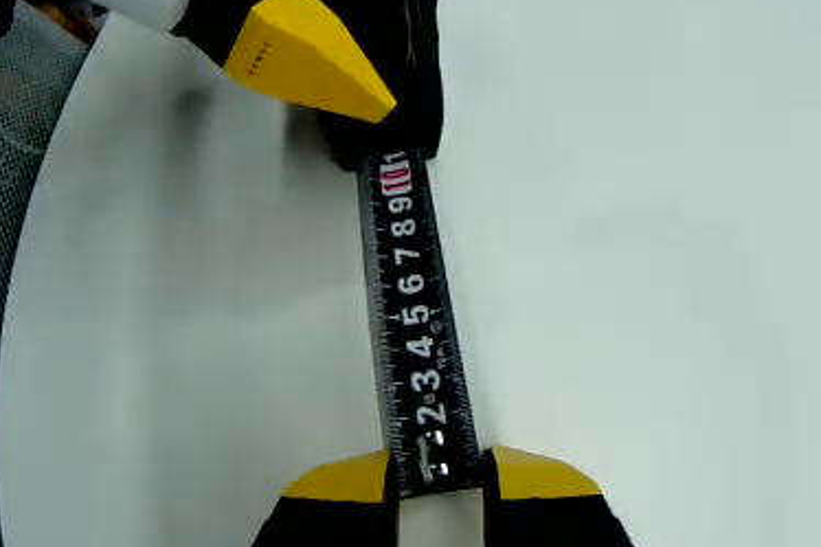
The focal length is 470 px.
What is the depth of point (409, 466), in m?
0.11
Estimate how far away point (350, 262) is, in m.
0.16
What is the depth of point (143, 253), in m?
0.16
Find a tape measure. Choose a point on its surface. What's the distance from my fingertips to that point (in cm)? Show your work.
Where the fingertips would meet: pixel (458, 446), depth: about 12.5 cm
Tape measure: pixel (422, 383), depth: about 12.1 cm
Forward = object depth - fingertip depth = 12.1 - 12.5 = -0.4 cm
Right of the fingertips: about -1.0 cm
Down from the fingertips: about -2.1 cm
Straight-line distance = sqrt(forward^2 + right^2 + down^2) = sqrt((-0.4)^2 + (-1.0)^2 + (-2.1)^2) = 2.4 cm
